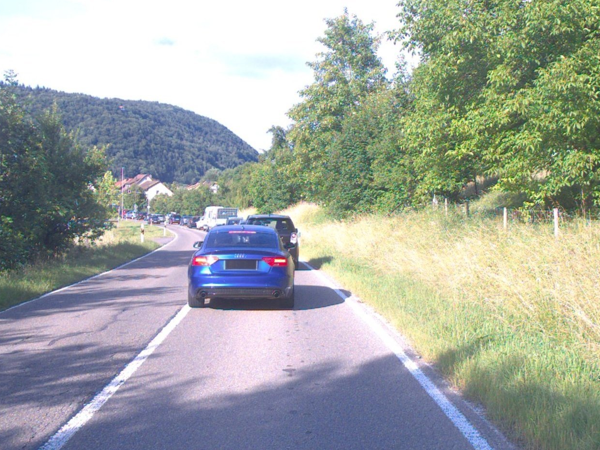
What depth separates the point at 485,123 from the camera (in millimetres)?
21243

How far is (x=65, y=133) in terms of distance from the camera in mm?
28859

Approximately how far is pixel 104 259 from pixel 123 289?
945 cm

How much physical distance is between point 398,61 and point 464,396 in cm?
3105

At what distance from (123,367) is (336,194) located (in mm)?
38703

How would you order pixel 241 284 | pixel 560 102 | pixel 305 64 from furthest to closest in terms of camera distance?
pixel 305 64 → pixel 560 102 → pixel 241 284

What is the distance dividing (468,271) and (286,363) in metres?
6.40

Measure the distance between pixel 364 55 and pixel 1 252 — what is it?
3707cm

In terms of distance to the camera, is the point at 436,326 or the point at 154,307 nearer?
the point at 436,326

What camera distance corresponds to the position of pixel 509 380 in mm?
7140

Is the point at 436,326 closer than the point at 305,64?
Yes

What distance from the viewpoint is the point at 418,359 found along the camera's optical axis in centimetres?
871

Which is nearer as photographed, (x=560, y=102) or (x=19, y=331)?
(x=19, y=331)

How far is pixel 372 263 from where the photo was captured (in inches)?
924

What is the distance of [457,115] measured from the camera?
2170 cm

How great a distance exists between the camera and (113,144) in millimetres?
28360

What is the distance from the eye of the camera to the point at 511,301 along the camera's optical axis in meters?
11.4

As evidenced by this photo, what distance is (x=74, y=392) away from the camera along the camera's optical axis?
690 centimetres

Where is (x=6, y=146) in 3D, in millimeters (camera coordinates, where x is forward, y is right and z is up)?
(20666, -7643, 1964)

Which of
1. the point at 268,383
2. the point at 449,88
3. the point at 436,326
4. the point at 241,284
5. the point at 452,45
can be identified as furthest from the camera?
the point at 449,88

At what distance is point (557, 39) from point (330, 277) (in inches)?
325

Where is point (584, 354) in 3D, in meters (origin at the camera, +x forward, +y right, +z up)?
(7.59, 2.81, -1.22)

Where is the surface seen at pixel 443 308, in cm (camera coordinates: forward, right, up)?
(1248, 231, -129)
